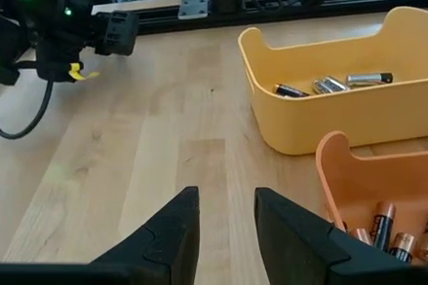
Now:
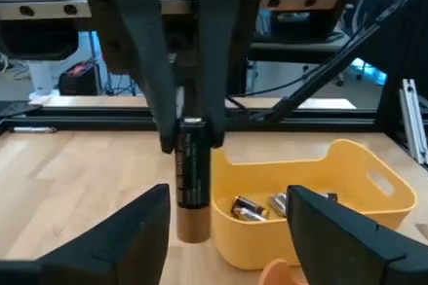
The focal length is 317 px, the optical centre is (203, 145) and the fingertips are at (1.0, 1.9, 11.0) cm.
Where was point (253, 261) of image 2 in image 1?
[302, 144]
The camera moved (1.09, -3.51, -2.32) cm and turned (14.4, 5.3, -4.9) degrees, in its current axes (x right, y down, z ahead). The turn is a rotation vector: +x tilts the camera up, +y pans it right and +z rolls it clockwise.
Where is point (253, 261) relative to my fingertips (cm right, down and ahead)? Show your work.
In image 1: (302, 144)
Lens distortion: small
With the camera's turn undone = (302, 144) rotated by (-14.4, -5.3, 4.9) degrees = (270, 232)
Shift in y = 232 − 261 = -29 px
Pixels from centre = 232 − 145 = 87 px
Depth = (focal length × move down − pixels from centre × move ahead) / shift = (317 × (-3.51) − 87 × (-2.32)) / (-29) = (-1112.67 − (-201.84)) / (-29) = -910.83 / (-29) = 31.4 cm
Right of the camera = (x − centre x) × depth / focal length = (253 − 203) × 31.4 / 317 = 5.0 cm
Down from the camera = (y − centre y) × depth / focal length = (261 − 145) × 31.4 / 317 = 11.5 cm
Offset = (right, down, depth) − fingertips = (5.0, 11.5, 31.4) − (1.0, 1.9, 11.0) = (4.0, 9.6, 20.4) cm
Is that point where the fingertips would close? no
